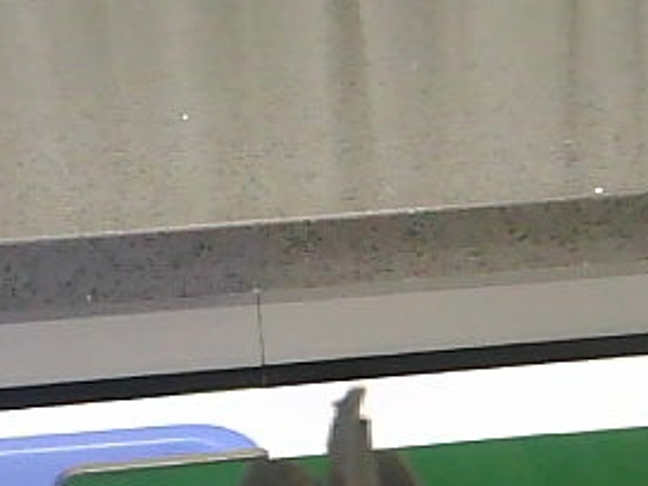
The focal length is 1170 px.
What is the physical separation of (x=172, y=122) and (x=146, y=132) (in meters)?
0.024

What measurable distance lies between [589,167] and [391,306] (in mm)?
130

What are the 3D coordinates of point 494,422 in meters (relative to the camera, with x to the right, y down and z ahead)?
(0.084, 0.089, 0.575)

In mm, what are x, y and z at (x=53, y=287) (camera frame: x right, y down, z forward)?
(-136, 22, 589)

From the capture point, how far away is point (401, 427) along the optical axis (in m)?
0.575

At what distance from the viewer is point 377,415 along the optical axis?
0.585 meters

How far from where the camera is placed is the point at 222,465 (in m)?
0.430

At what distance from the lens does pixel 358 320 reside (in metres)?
0.614

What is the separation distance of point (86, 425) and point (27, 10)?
0.604 meters

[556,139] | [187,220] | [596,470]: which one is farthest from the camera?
[556,139]

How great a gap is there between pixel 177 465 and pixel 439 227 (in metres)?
0.217

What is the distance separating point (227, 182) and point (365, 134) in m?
0.107

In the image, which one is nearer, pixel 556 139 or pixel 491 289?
pixel 491 289

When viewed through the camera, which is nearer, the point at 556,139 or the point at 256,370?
the point at 256,370

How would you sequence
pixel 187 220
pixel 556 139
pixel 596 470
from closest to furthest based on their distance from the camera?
pixel 596 470
pixel 187 220
pixel 556 139

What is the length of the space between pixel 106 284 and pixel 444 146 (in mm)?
212

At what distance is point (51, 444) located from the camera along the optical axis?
519 mm

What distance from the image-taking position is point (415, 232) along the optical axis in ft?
1.946

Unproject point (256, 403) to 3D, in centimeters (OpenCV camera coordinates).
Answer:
(-3.5, 8.3, 60.4)

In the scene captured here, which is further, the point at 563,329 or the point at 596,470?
the point at 563,329

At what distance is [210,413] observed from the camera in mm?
597

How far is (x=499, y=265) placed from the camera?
605mm

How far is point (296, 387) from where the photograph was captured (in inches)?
24.29
